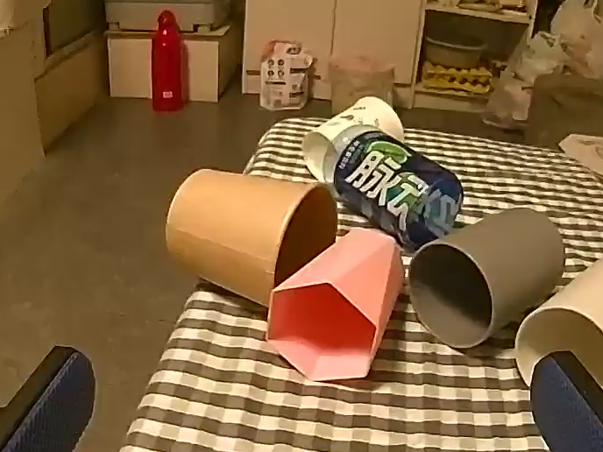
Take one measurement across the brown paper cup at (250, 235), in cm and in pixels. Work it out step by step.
True size ~ 7.4 cm
Endpoints: (242, 296), (258, 176)
Size in the image = sqrt((258 - 242)**2 + (296 - 176)**2) = 121 px
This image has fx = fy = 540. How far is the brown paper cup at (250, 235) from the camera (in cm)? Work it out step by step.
Distance from the camera = focal length * true size / size in the image = 540 * 7.4 / 121 = 33.0 cm
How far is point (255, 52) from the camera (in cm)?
211.8
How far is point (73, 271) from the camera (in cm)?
113.1
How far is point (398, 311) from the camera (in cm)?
35.8
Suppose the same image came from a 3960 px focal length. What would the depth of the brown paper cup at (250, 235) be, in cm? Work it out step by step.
Distance from the camera = focal length * true size / size in the image = 3960 * 7.4 / 121 = 242.2 cm
